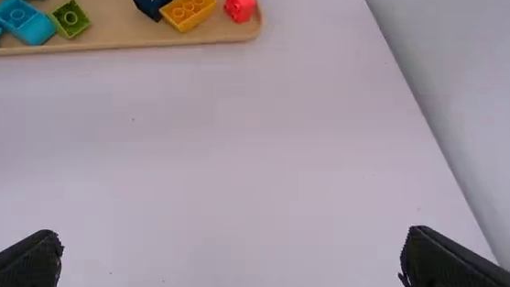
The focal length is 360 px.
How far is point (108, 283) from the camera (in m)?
0.30
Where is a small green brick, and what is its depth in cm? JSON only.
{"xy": [69, 18], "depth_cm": 39.3}
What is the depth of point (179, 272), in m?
0.31
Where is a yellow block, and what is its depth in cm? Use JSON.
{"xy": [190, 7], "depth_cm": 42.8}
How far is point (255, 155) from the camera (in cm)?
37.8
